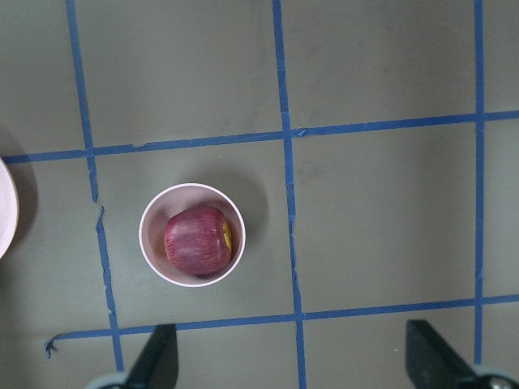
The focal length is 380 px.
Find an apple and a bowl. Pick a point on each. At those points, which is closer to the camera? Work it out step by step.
Apple: pixel (197, 234), depth ~ 40.8 cm
Bowl: pixel (181, 198), depth ~ 46.2 cm
Depths: 40.8 < 46.2
Answer: apple
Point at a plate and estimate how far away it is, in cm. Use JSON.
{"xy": [10, 208], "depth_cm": 44.9}
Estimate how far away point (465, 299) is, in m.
0.492
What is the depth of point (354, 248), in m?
0.480
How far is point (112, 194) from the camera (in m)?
0.468
